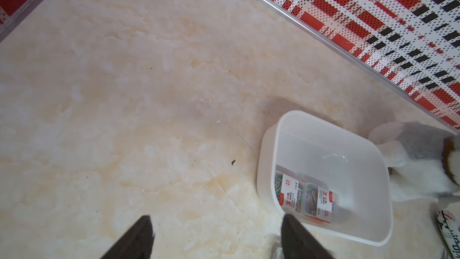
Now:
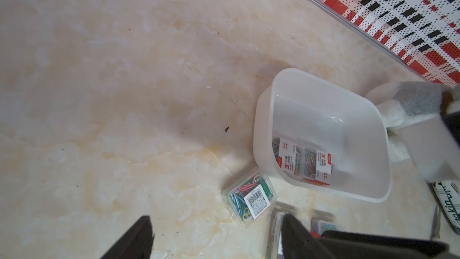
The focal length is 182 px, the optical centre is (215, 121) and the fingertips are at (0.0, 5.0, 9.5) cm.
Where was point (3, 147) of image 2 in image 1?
[38, 173]
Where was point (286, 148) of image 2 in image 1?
[288, 184]
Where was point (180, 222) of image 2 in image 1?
[185, 251]
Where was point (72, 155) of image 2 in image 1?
[94, 182]
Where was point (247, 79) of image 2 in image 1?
[254, 114]
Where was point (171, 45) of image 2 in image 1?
[186, 82]
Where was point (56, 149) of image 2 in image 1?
[81, 176]
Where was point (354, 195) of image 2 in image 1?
[354, 238]
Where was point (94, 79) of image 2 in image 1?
[118, 114]
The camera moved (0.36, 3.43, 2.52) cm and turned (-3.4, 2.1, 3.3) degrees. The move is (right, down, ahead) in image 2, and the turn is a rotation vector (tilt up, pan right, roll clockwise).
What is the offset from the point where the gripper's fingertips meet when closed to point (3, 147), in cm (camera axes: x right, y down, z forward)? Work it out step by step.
In image 1: (38, 173)
Lens distortion: small
Corrected for the turn = (38, 173) rotated by (3.4, -2.1, -3.3) degrees = (31, 174)
Shift in x = 31 - 3 = 28 px
Pixels from centre = 31 - 215 = -184 px
Depth = (focal length * move right - pixels from centre * move ahead) / shift = (182 * 0.36 - (-184) * 2.52) / 28 = (65.52 - (-463.68)) / 28 = 529.2 / 28 = 18.9 cm
Right of the camera ~ -22.2 cm
Down from the camera ~ 2.5 cm
From the fingertips = (right, down, depth) - fingertips = (-22.2, 2.5, 18.9) - (0.0, 5.0, 9.5) = (-22.2, -2.5, 9.4) cm
Would the fingertips close on that exact spot? no
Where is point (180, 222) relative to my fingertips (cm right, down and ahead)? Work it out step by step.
In image 1: (185, 251)
Lens distortion: small, but non-square pixels can throw off triangulation
Estimated depth ~ 23.7 cm
Right of the camera ~ -4.7 cm
Down from the camera ~ 12.3 cm
From the fingertips = (right, down, depth) - fingertips = (-4.7, 12.3, 23.7) - (0.0, 5.0, 9.5) = (-4.7, 7.3, 14.2) cm
Would the fingertips close on that exact spot? no
